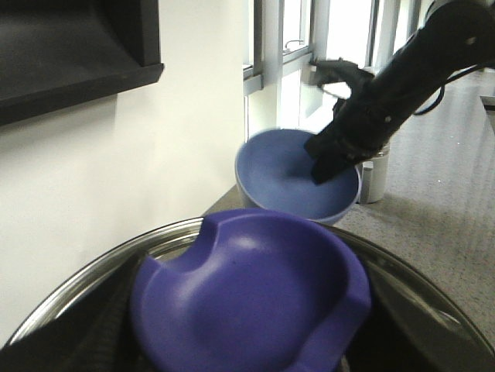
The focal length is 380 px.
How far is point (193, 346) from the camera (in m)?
0.083
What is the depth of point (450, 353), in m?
0.067
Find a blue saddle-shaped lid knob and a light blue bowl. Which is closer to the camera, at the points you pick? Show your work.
Blue saddle-shaped lid knob: pixel (267, 294), depth ≈ 9.7 cm
Light blue bowl: pixel (274, 164), depth ≈ 49.9 cm
Compare the depths: 9.7 < 49.9
Answer: blue saddle-shaped lid knob
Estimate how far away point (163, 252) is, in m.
0.171
